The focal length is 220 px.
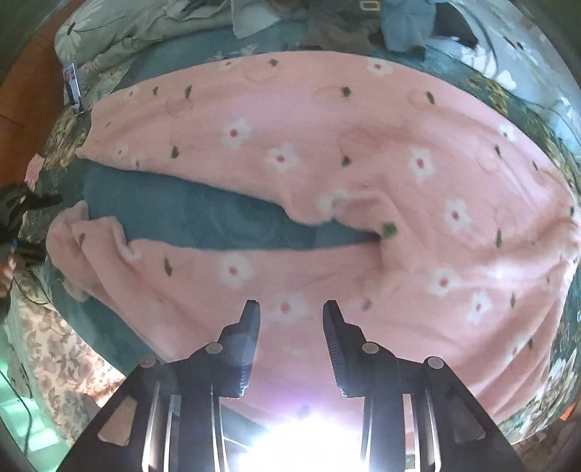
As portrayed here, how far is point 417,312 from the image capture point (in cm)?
17.0

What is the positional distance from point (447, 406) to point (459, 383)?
13 millimetres

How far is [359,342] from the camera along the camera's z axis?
84 mm

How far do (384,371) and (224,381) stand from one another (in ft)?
0.187

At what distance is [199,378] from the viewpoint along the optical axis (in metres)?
0.064

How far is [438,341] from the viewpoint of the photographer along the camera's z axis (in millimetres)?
165

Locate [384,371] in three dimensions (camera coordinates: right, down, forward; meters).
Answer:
(0.034, 0.043, 0.066)

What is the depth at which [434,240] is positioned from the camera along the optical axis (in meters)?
0.170

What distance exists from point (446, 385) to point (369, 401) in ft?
0.104

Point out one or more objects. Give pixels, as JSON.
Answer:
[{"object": "pink floral garment", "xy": [327, 153]}]

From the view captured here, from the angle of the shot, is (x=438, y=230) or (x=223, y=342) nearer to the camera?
(x=223, y=342)

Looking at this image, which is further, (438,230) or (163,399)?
(438,230)

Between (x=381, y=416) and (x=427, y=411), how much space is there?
0.069 feet

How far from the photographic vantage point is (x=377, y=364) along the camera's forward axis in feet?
0.229

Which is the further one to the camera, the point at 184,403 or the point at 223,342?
the point at 223,342

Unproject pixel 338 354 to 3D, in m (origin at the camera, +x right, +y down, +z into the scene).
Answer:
(0.020, 0.043, 0.083)

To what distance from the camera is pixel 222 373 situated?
70 mm

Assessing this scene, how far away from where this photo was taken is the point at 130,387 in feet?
0.174
